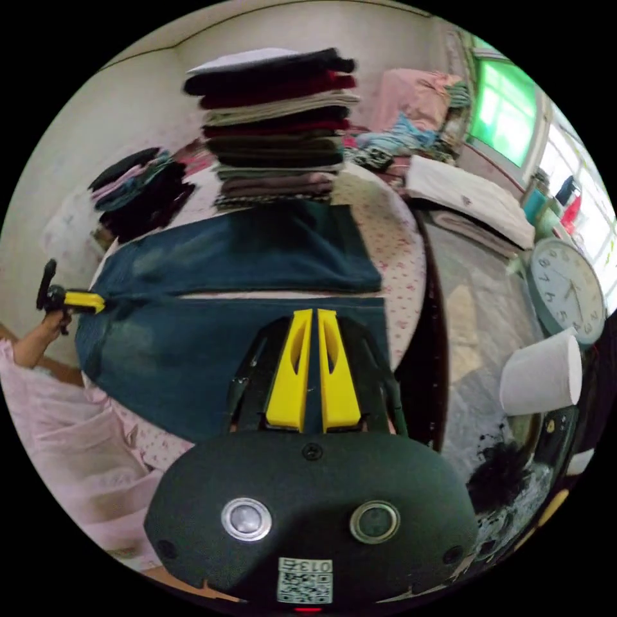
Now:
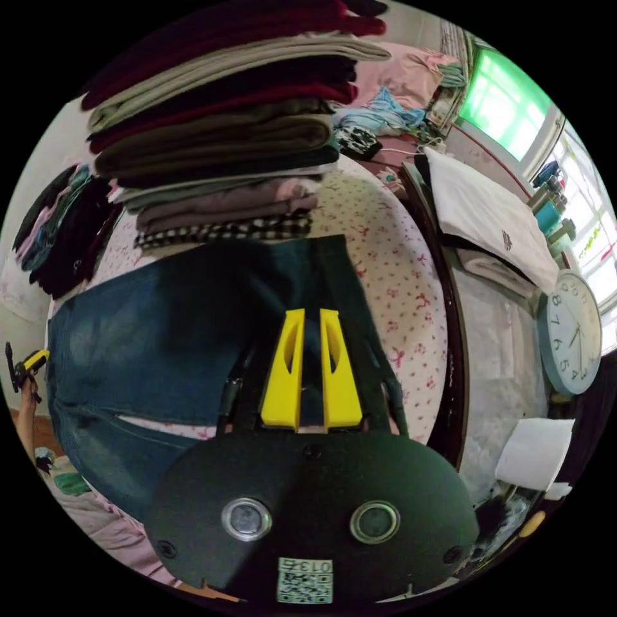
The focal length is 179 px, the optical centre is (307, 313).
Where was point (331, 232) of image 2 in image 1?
[343, 203]
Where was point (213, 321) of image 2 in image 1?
[265, 239]
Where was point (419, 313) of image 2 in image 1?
[400, 248]
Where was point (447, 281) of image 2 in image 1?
[423, 233]
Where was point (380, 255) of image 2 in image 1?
[375, 218]
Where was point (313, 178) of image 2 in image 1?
[332, 173]
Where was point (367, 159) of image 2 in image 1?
[382, 171]
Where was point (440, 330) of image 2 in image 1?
[418, 264]
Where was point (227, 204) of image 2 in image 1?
[282, 183]
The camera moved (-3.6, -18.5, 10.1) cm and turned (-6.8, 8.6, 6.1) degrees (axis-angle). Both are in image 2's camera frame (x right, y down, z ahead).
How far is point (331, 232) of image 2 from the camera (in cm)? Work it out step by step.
In image 1: (343, 203)
Lens distortion: too large to triangulate
Estimated depth ≈ 26.0 cm
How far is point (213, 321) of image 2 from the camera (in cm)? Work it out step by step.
In image 1: (265, 239)
Lens distortion: too large to triangulate
Estimated depth ≈ 20.3 cm
